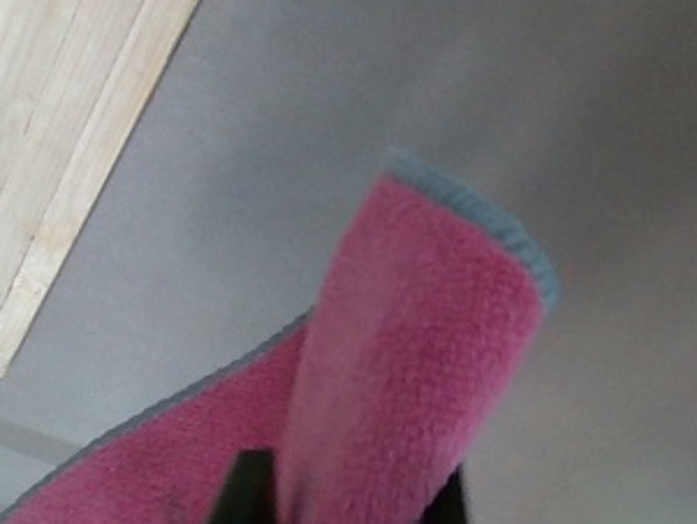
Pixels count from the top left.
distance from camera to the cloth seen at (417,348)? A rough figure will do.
15 cm
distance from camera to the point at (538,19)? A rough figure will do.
35 cm
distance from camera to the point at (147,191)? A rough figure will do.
45 cm
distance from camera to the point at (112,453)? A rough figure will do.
20 cm
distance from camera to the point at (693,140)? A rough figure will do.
39 cm
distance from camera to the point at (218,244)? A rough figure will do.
47 cm
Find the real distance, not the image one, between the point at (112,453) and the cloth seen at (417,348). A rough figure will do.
8 cm
